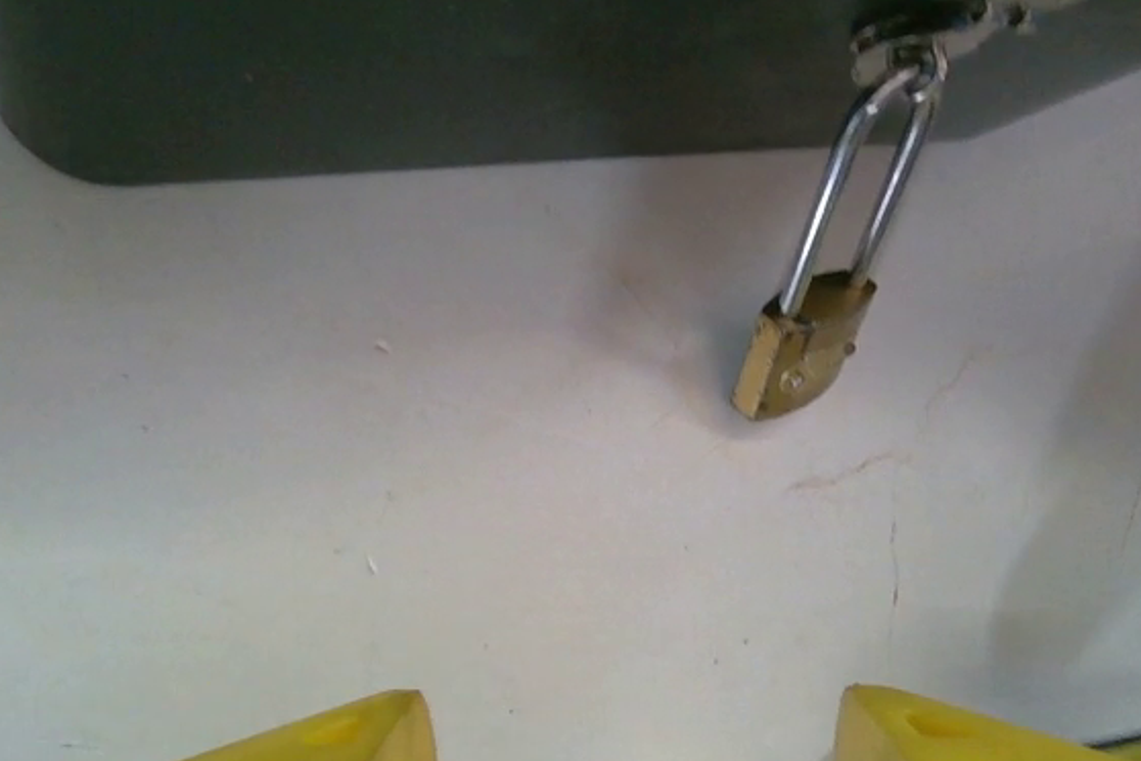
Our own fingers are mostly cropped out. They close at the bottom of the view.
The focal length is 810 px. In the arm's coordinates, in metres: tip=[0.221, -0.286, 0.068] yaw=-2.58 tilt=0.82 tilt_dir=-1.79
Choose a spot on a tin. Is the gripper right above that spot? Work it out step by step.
Tin: pixel (477, 64)
Going straight down, the gripper lands at: (445, 664)
Gap right in the image ≈ -0.016 m (as if seen from straight overhead; perspective puts the point's pixel right of the landing spot)
Gap up in the image ≈ 0.082 m
Image right, in the arm's axes = (cos(yaw), sin(yaw)) = (cos(-2.58), sin(-2.58)) = (-0.846, -0.533)
Image up, in the arm's axes = (-sin(yaw), cos(yaw)) = (0.533, -0.846)
Move = gap right × image right + gap up × image up = -0.016 × (-0.846, -0.533) + 0.082 × (0.533, -0.846) = (0.057, -0.061) m
Goal = tip + move = (0.221, -0.286) + (0.057, -0.061) = (0.278, -0.347) m
Length of the move = √(0.057² + (-0.061)²) = 0.083 m
Lined up (within 0.02 m)? 0.083 ≥ 0.02, so no
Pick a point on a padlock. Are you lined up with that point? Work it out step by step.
Padlock: pixel (808, 346)
Going straight down, the gripper lands at: (445, 664)
Gap right in the image ≈ 0.065 m
Gap up in the image ≈ 0.057 m
Image right, in the arm's axes = (cos(yaw), sin(yaw)) = (cos(-2.58), sin(-2.58)) = (-0.846, -0.533)
Image up, in the arm's axes = (-sin(yaw), cos(yaw)) = (0.533, -0.846)
Move = gap right × image right + gap up × image up = 0.065 × (-0.846, -0.533) + 0.057 × (0.533, -0.846) = (-0.025, -0.083) m
Goal = tip + move = (0.221, -0.286) + (-0.025, -0.083) = (0.196, -0.369) m
Length of the move = √((-0.025)² + (-0.083)²) = 0.087 m
Lined up (within 0.02 m)? 0.087 ≥ 0.02, so no
